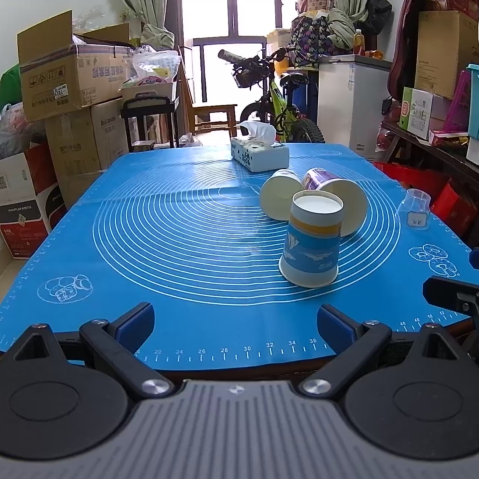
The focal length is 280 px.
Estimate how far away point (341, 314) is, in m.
0.119
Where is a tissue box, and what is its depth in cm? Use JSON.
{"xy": [258, 157], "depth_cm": 54.6}
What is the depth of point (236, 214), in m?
0.417
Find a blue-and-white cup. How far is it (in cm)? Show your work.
Location: (307, 263)
Endpoints: (304, 287), (323, 191)
Span in the image = √((323 − 304)² + (287 − 191)²) = 98 px
Real span ≈ 10.2 cm
Distance from the camera = focal length × real span ÷ span in the image = 280 × 10.2 ÷ 98 = 29.1 cm
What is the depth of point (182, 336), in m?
0.235
